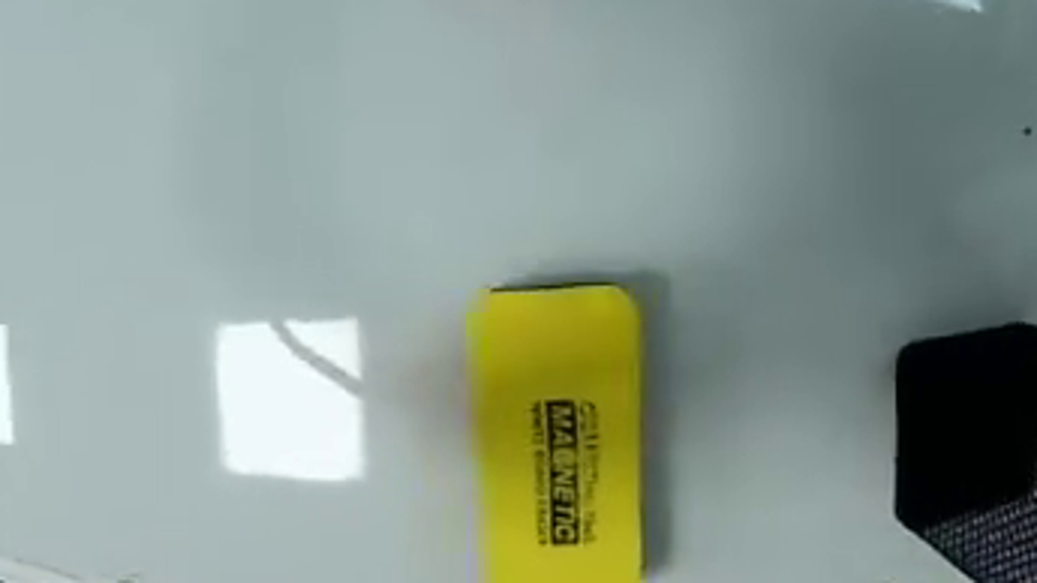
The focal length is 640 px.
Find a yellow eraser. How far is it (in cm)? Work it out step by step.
Position in the image: (554, 350)
Edge pixels: (477, 461), (639, 458)
Size in pixels = sqrt((639 - 477)**2 + (461 - 458)**2) = 162 px
True size ~ 4.8 cm
Distance = focal length * true size / size in pixels = 640 * 4.8 / 162 = 19.0 cm
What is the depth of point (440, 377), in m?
0.210
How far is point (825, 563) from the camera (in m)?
0.205
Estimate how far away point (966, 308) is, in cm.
19.1
